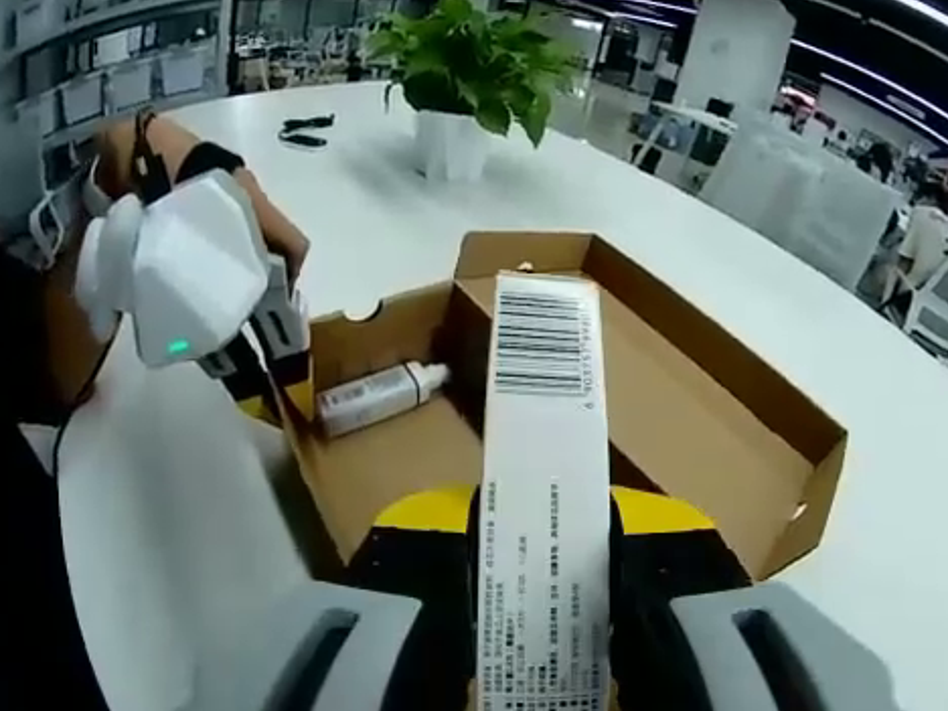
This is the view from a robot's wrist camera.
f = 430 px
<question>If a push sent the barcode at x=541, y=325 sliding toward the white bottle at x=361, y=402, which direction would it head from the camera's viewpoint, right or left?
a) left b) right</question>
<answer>a) left</answer>
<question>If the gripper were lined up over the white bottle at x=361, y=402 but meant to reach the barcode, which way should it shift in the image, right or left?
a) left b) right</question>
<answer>b) right</answer>
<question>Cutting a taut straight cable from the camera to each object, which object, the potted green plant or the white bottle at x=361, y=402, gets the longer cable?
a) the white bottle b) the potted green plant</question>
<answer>b) the potted green plant</answer>
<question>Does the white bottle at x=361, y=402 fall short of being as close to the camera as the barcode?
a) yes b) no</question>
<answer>a) yes</answer>
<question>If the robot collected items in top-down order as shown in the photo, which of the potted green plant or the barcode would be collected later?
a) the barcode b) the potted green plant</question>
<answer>a) the barcode</answer>
